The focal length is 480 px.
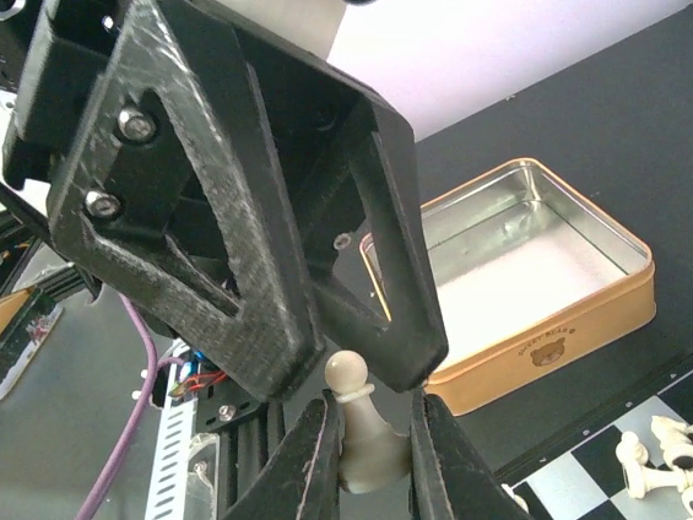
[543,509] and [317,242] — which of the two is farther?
[543,509]

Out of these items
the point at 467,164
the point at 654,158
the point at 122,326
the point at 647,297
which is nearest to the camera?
the point at 647,297

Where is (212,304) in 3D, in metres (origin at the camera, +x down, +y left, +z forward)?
(0.009, 0.026, 0.093)

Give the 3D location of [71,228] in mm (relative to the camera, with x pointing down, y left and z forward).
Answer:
(-7, 63, 111)

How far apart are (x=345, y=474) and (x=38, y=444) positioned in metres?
0.60

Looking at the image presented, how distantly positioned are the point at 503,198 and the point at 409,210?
0.39 meters

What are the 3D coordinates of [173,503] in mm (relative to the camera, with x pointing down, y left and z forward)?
(203, 144, 402)

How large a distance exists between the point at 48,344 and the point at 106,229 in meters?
0.73

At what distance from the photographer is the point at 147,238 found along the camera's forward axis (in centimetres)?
11.5

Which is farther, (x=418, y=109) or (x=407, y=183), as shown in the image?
(x=418, y=109)

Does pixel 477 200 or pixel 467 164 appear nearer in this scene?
pixel 477 200

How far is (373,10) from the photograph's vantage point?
2.095ft

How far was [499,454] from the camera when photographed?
31.6 cm

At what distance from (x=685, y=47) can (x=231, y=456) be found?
683 millimetres

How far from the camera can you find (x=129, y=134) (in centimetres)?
10.1

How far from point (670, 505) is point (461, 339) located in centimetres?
18.2

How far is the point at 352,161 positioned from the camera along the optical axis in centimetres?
13.4

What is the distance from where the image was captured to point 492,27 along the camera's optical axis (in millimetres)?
678

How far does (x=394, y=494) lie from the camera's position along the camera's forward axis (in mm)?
328

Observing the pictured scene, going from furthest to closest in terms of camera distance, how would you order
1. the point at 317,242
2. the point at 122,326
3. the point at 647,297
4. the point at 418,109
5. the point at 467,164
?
the point at 418,109 > the point at 122,326 > the point at 467,164 > the point at 647,297 > the point at 317,242

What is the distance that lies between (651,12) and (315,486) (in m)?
0.89

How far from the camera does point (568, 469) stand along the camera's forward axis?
27.7 cm

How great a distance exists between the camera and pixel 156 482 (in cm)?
42.6
